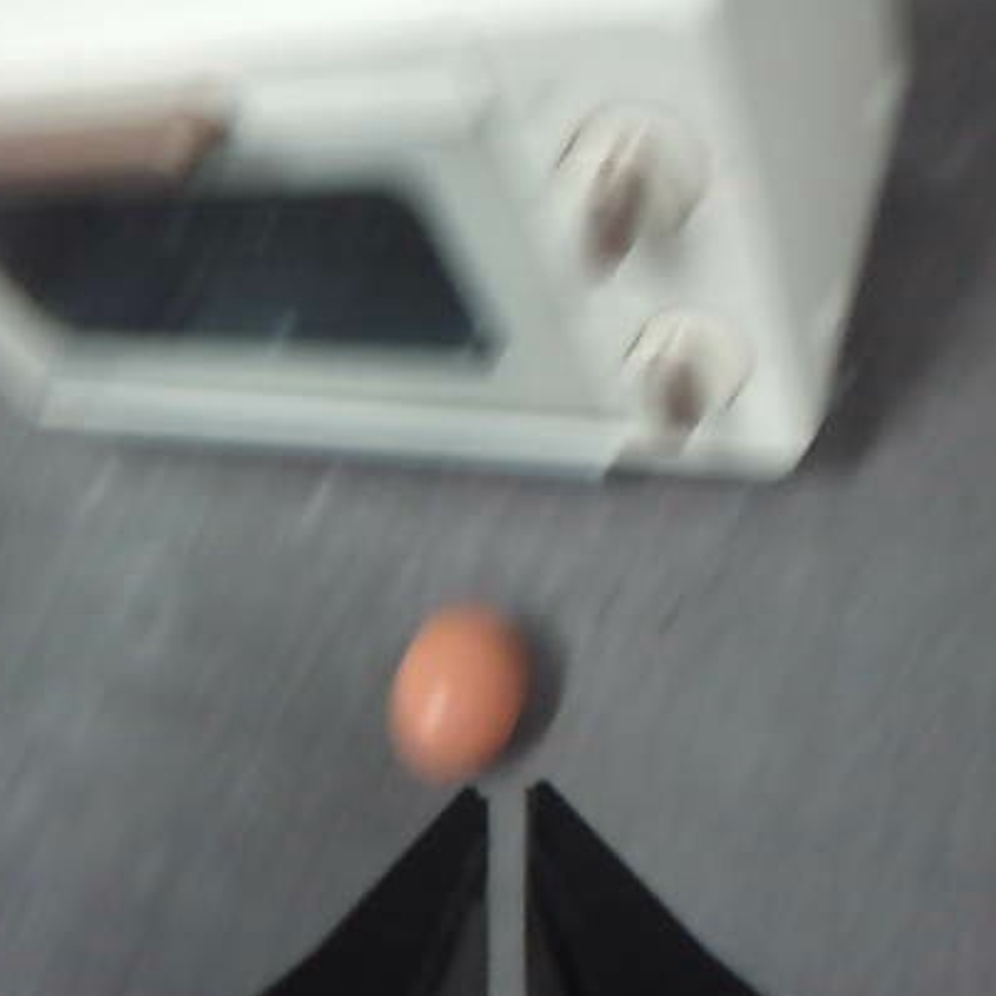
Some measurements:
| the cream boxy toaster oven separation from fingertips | 246 millimetres |
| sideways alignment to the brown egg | 13 millimetres to the left |
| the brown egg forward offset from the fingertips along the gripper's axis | 220 millimetres |
